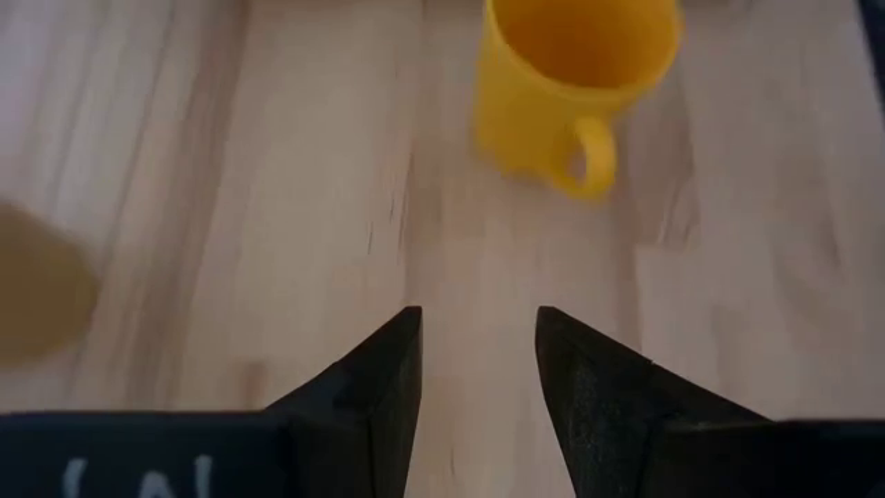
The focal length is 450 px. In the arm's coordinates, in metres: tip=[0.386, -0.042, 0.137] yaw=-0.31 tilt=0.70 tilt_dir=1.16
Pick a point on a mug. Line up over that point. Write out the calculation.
Mug: pixel (574, 75)
Where the gripper would land: (444, 379)
Offset right in the picture ≈ 0.068 m
Offset up in the picture ≈ 0.158 m
Picture right, in the arm's axes = (cos(yaw), sin(yaw)) = (cos(-0.31), sin(-0.31)) = (0.952, -0.305)
Picture up, in the arm's axes = (-sin(yaw), cos(yaw)) = (0.305, 0.952)
Move = offset right * picture right + offset up * picture up = 0.068 * (0.952, -0.305) + 0.158 * (0.305, 0.952) = (0.113, 0.130) m
New position = tip + move = (0.386, -0.042) + (0.113, 0.130) = (0.499, 0.088) m
Length of the move = sqrt(0.113^2 + 0.130^2) = 0.172 m
Lined up to begin with (within 0.02 m)? 0.172 >= 0.02, so no
